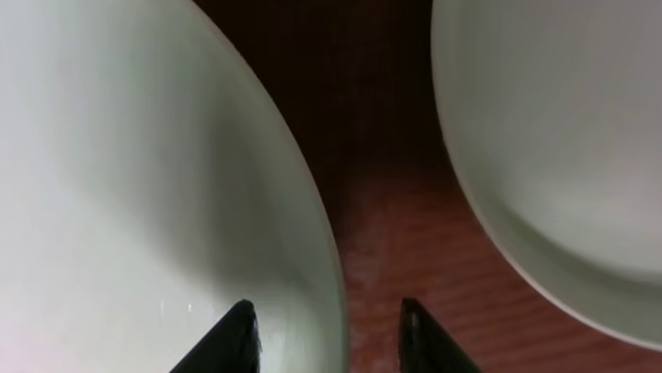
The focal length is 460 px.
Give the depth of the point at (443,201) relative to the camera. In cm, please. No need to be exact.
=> I'd say 15 cm.
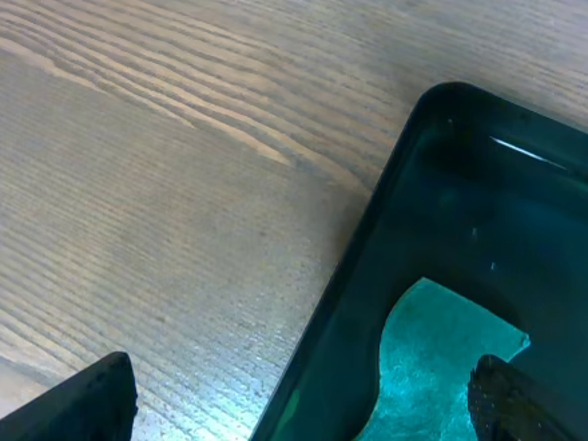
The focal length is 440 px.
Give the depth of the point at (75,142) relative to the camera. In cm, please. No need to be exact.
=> I'd say 32 cm.
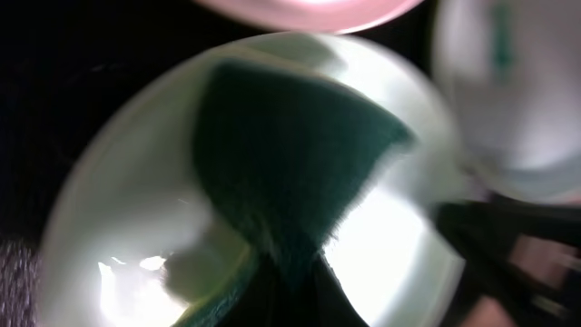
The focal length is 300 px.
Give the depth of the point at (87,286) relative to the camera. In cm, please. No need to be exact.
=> I'd say 11 cm.
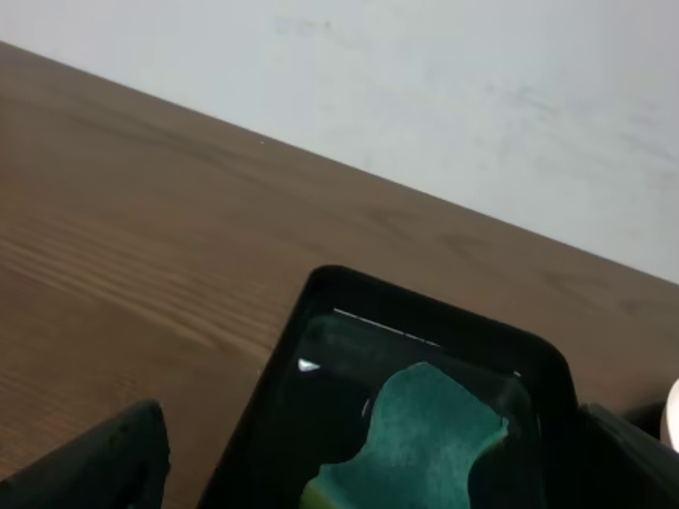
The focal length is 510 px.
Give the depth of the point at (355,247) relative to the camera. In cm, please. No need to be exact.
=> I'd say 47 cm.
